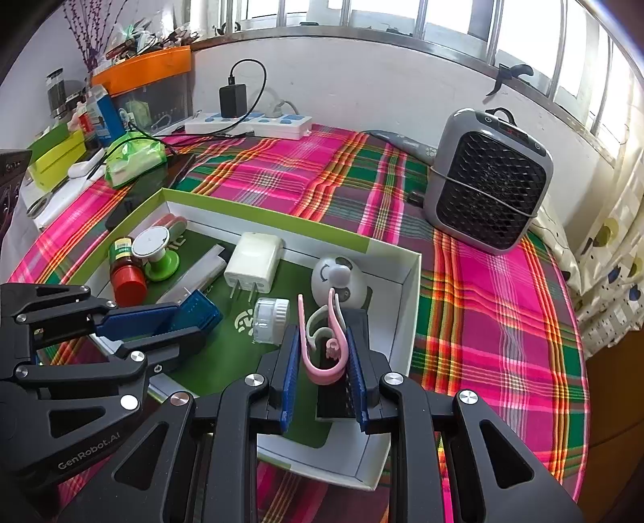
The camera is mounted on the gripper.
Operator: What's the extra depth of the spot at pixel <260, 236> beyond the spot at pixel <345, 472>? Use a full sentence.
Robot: The front-to-back separation from the spot at pixel <345, 472> back to the spot at pixel <260, 236> is 7.9 centimeters.
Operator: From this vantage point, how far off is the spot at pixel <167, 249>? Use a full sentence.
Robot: Looking through the camera, the spot at pixel <167, 249> is about 18.2 centimeters away.
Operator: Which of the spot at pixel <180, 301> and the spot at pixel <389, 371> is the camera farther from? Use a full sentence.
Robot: Of the spot at pixel <180, 301> and the spot at pixel <389, 371>, the one farther from the camera is the spot at pixel <180, 301>.
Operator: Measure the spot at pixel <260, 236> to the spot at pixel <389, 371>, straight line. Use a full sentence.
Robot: The distance from the spot at pixel <260, 236> to the spot at pixel <389, 371> is 13.2 centimeters.
